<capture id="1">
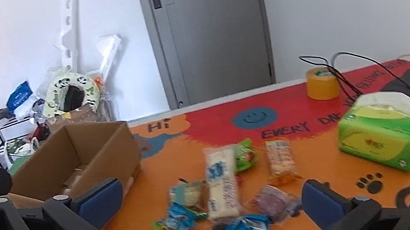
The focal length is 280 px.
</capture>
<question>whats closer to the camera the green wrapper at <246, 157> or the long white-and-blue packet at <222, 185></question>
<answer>The long white-and-blue packet</answer>
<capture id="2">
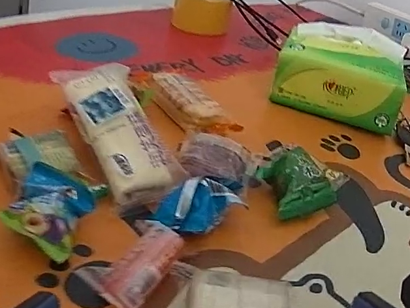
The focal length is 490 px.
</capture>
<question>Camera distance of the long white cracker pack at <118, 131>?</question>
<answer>Around 32.3 centimetres</answer>
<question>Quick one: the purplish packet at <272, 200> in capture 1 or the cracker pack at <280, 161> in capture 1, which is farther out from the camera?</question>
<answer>The cracker pack</answer>
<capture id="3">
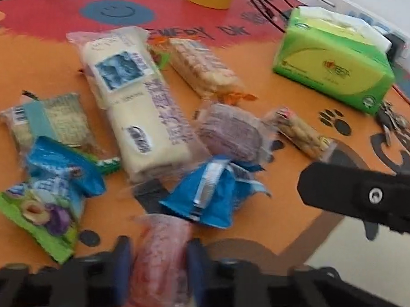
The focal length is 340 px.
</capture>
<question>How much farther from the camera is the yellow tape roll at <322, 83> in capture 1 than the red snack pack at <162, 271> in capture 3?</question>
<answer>45.2 centimetres</answer>
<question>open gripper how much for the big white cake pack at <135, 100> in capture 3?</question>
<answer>Around 4.4 centimetres</answer>
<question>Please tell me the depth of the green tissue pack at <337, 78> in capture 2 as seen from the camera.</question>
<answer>Around 45.6 centimetres</answer>
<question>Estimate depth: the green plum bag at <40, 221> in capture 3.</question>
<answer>Around 15.5 centimetres</answer>
